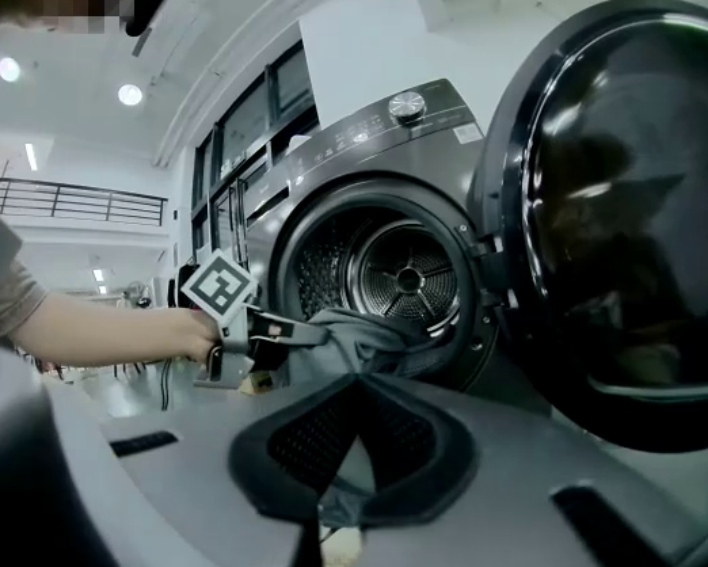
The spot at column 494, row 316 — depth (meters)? 0.260 meters
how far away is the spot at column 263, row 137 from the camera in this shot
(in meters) 2.188 meters
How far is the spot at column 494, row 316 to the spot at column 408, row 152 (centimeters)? 29.1 centimeters
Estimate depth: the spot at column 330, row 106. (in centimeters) 138.9 centimeters
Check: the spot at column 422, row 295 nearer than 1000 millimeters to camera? yes
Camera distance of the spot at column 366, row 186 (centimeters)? 34.8 centimeters
